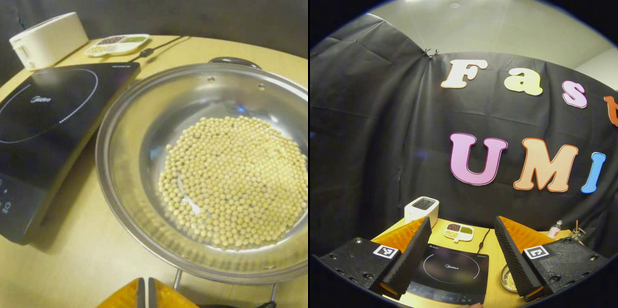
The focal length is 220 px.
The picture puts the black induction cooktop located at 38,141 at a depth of 0.239 m.
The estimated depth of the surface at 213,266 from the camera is 0.134 m.
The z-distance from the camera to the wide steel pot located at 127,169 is 0.211 m.
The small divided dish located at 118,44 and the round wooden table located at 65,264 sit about 0.590 m from each other.
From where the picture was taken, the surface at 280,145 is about 0.245 m away.
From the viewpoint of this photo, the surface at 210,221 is 0.201 m away.
